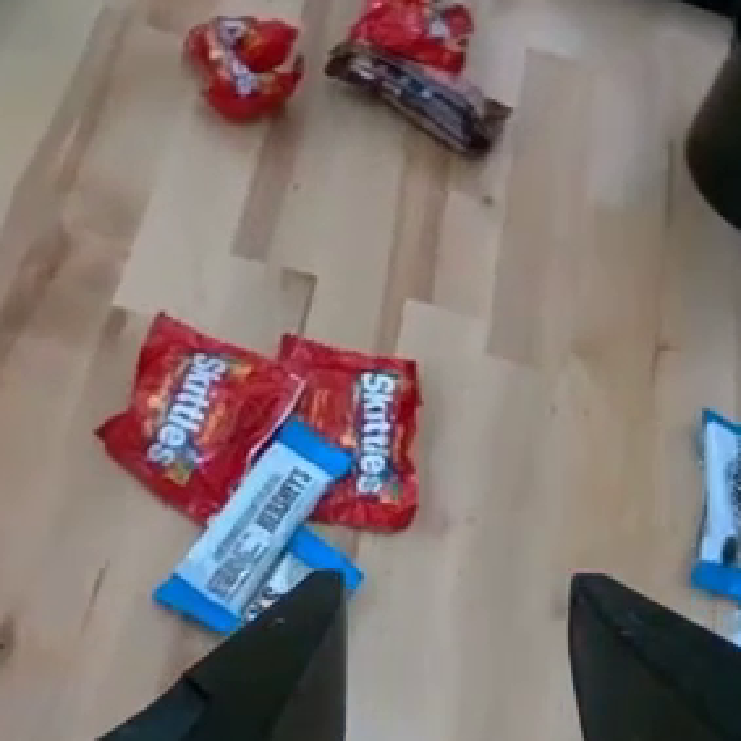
Toward the red candy at (415, 24): must the red wrapper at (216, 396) shift left or right in the frame?
Right.
Moving the red candy at (415, 24) toward the red wrapper: up or down, as seen in the picture?
Down.
Does the red wrapper need to move down or up in the image so that it reaches the dark brown candy at (433, 98)?
Up.
To get to the red wrapper in this view, which way must the dark brown candy at (433, 98) slide, left or right?
Left.
Is the width of the red wrapper smaller than 3.1cm?
No.
